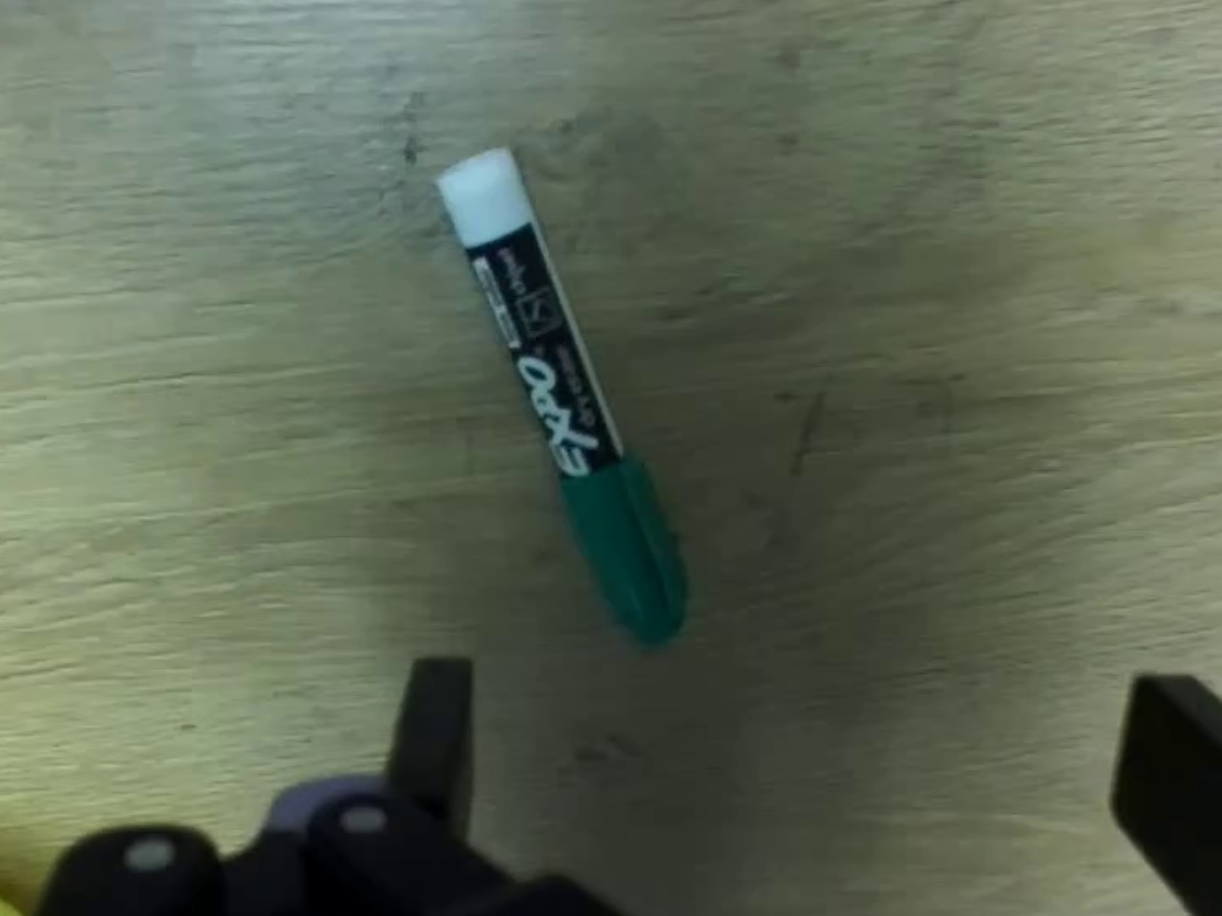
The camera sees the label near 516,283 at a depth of 0.277m.
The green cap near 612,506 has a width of 0.022m.
